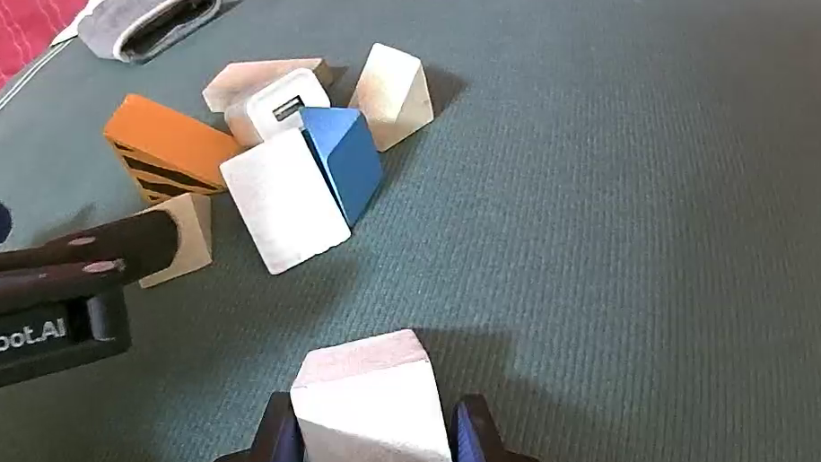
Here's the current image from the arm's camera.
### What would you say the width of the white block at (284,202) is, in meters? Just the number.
0.03

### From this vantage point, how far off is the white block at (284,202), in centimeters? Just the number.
18

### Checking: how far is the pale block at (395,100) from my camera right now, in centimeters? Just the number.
20

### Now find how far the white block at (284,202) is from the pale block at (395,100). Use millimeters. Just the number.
60

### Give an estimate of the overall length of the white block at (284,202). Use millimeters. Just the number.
41

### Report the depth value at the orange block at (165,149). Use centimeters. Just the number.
21

